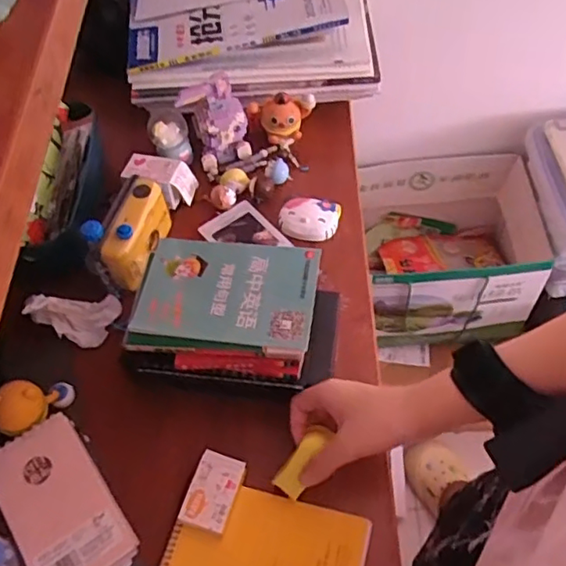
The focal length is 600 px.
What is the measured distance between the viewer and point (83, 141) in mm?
639

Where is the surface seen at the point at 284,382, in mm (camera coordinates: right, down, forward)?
(2, 83, 494)

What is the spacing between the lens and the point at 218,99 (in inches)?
25.91

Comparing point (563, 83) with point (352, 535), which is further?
point (563, 83)

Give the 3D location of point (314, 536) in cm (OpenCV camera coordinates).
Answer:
(2.5, 20.3, 47.6)

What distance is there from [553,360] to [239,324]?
0.770ft

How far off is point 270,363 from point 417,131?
719mm

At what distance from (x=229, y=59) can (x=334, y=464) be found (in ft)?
1.579

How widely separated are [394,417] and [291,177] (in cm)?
34.9

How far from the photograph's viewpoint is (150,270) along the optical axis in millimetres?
521

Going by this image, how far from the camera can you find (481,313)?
1.132 meters

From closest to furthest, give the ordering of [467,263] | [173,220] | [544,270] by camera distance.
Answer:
[173,220]
[544,270]
[467,263]

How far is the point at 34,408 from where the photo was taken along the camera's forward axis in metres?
0.506

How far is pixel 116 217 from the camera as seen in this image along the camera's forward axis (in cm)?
58.0

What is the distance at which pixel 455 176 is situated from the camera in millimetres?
1150

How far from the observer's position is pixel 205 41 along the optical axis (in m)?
0.702

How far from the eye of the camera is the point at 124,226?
0.568 m

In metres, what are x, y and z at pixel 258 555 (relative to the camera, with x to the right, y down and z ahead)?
(-0.020, 0.217, 0.474)

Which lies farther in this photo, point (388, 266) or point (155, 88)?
point (388, 266)

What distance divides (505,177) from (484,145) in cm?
9.2

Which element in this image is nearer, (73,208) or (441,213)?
(73,208)

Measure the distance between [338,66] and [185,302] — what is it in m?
0.372

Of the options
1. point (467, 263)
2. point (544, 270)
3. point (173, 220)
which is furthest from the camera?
point (467, 263)
